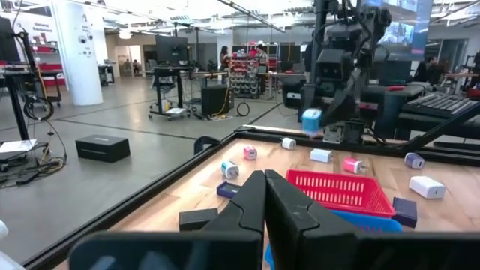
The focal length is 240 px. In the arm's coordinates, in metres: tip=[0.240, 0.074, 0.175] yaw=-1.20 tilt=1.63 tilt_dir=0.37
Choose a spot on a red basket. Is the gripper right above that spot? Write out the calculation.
Red basket: at (347, 193)
Spot straight below the gripper: below the image
Error right in the image ≈ 0.176 m
Error up in the image ≈ 0.289 m
Image right, in the arm's axes = (cos(yaw), sin(yaw)) = (cos(-1.20), sin(-1.20)) = (0.362, -0.932)
Image up, in the arm's axes = (-sin(yaw), cos(yaw)) = (0.932, 0.362)
Move = error right × image right + error up × image up = 0.176 × (0.362, -0.932) + 0.289 × (0.932, 0.362) = (0.333, -0.059) m
Goal = tip + move = (0.240, 0.074) + (0.333, -0.059) = (0.573, 0.015) m
Distance to move = √(0.333² + (-0.059)²) = 0.338 m
Lined up (within 0.02 m)? 0.338 ≥ 0.02, so no
